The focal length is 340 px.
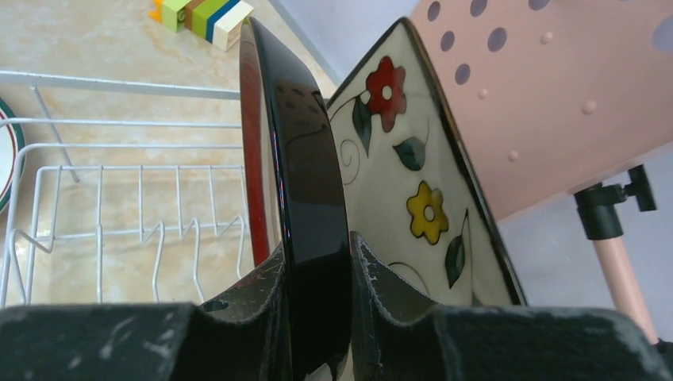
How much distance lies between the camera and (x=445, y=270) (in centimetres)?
17.7

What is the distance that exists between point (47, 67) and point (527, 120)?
45.2 centimetres

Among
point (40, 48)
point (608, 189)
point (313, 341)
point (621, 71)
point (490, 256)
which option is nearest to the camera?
point (313, 341)

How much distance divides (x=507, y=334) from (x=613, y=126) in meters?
0.255

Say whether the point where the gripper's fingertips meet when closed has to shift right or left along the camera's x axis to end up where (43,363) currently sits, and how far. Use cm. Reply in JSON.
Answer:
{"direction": "left", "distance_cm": 2.2}

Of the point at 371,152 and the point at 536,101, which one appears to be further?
the point at 536,101

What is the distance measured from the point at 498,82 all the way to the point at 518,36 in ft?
0.123

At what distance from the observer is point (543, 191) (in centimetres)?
26.2

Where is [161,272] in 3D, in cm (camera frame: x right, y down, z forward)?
(-15.5, 7.0, 30.1)

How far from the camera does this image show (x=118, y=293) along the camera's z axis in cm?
28.2

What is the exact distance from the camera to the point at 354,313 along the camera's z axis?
0.123m

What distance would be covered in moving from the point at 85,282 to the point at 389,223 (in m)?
0.252

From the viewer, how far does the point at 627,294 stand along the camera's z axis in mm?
260

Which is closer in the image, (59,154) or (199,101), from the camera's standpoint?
(59,154)

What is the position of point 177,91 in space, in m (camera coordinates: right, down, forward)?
(-0.119, -0.075, 0.254)

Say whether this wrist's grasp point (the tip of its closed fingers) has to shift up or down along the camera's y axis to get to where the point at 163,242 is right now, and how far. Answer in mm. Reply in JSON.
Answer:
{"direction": "down", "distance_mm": 25}

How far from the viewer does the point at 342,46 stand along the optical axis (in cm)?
48.4

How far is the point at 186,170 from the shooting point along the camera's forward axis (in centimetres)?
34.9

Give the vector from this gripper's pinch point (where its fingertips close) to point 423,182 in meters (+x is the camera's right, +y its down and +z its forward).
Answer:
(0.052, -0.026, 0.041)

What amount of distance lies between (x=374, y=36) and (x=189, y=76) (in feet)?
0.767

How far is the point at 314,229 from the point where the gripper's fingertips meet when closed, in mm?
37

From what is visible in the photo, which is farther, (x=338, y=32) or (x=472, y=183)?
(x=338, y=32)

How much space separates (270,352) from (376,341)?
22mm

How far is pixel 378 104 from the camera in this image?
22.3 cm

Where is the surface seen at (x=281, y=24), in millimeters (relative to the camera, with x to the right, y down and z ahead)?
(-81, -245, 496)

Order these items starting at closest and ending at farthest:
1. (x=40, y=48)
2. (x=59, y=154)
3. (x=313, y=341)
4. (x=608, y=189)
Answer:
(x=313, y=341)
(x=608, y=189)
(x=59, y=154)
(x=40, y=48)

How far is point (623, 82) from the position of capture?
0.708 ft
